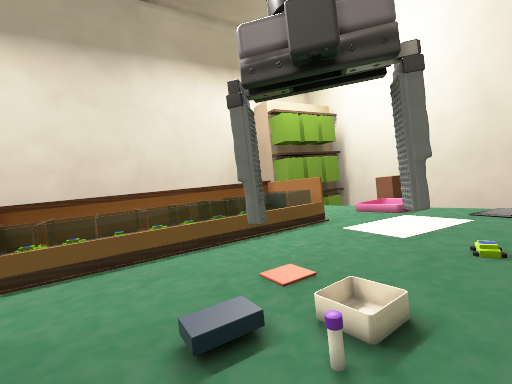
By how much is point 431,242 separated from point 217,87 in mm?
2762

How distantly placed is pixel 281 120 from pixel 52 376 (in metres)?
2.668

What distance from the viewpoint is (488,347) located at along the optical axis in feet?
1.216

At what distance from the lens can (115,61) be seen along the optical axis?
2.503m

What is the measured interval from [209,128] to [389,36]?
294.0 centimetres

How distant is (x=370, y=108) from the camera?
296.0 centimetres

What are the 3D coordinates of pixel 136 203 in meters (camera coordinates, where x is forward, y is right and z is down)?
(1.560, -0.714, 0.069)

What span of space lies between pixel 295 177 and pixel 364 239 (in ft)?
5.948

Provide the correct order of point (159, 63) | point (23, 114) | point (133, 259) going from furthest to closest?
point (159, 63) > point (23, 114) > point (133, 259)

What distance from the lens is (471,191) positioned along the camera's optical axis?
7.354 ft

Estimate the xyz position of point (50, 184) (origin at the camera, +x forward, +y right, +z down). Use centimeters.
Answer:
(222.0, -174.7, -6.4)

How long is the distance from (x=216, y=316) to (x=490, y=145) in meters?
2.630

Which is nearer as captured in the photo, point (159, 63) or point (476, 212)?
point (476, 212)

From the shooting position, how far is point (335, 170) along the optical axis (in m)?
3.153

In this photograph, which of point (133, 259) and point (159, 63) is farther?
point (159, 63)

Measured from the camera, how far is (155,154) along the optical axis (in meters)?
2.667

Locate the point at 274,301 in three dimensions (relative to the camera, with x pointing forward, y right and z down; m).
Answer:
(0.583, 0.041, 0.244)

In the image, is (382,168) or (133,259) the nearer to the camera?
(133,259)

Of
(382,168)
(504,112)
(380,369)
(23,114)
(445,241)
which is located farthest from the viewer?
(382,168)

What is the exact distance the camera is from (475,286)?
1.825 ft

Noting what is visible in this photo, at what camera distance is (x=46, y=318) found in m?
0.617

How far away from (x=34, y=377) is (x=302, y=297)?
0.488 metres

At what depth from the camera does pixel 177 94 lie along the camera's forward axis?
9.191 feet
